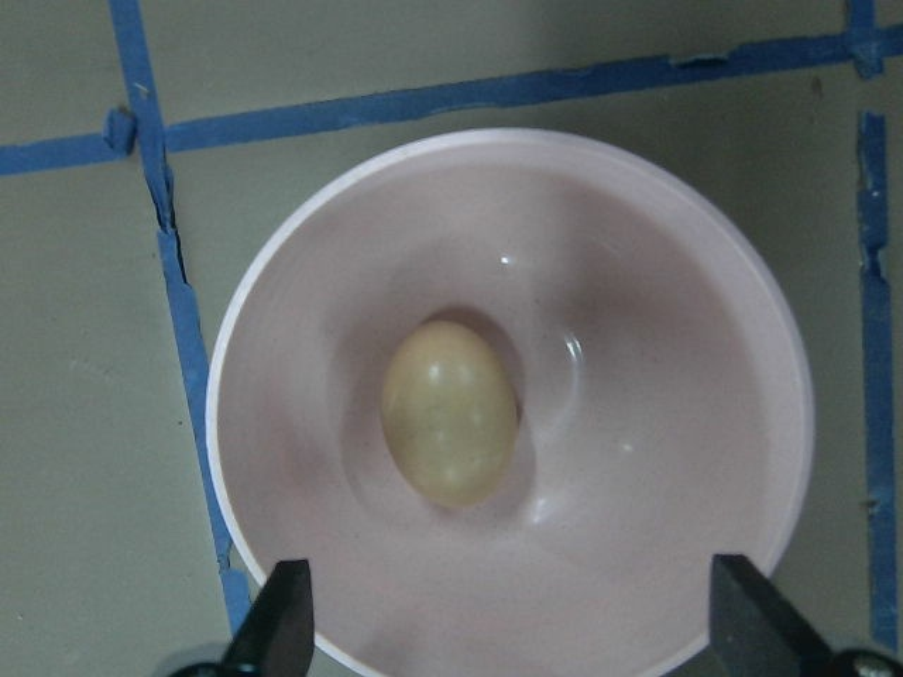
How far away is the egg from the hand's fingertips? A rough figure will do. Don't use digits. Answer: Five centimetres
